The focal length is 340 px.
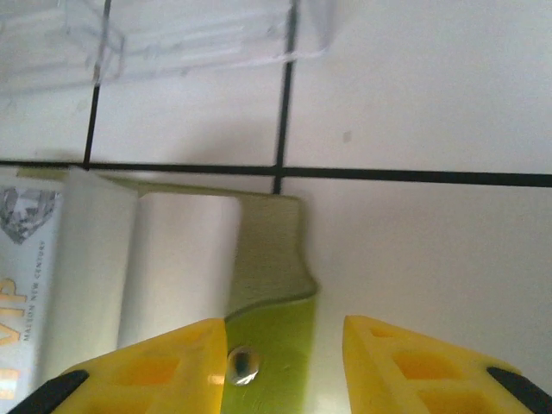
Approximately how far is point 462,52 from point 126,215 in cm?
13.9

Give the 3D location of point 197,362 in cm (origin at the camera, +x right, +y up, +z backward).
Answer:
(-1.6, -3.0, -6.8)

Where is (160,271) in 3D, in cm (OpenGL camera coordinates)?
(-4.7, -2.5, -14.0)

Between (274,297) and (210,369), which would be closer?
(210,369)

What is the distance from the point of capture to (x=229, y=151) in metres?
0.137

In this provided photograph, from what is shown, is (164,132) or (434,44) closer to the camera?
(434,44)

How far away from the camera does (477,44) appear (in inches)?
4.29

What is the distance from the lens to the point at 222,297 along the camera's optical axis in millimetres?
127

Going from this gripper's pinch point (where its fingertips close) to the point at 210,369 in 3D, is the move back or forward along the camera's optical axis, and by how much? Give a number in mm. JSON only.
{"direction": "back", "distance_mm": 17}

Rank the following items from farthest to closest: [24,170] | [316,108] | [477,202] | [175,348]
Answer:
[24,170] → [316,108] → [477,202] → [175,348]

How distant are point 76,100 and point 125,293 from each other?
0.102 meters

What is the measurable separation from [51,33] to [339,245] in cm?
18.9

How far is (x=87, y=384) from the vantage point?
0.060 m

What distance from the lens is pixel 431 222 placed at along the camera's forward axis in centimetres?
10.9

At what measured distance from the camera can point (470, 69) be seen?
0.357ft

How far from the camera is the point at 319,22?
128mm

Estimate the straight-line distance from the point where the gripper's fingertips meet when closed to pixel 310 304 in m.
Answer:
0.027

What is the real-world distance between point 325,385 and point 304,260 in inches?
1.67

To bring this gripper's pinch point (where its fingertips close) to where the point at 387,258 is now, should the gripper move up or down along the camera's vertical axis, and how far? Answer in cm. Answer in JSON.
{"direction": "up", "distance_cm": 1.9}

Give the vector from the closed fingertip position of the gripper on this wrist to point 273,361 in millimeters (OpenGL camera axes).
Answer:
(-3, -18, -25)

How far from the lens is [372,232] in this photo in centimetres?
11.5

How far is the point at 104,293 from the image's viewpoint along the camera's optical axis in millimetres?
140

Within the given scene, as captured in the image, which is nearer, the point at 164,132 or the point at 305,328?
the point at 305,328

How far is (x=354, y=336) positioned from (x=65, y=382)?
59mm

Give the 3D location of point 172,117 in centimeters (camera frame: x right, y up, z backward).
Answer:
(-4.5, 4.0, -14.8)

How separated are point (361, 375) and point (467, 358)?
2.1cm

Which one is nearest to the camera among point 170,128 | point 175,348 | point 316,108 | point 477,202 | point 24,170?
point 175,348
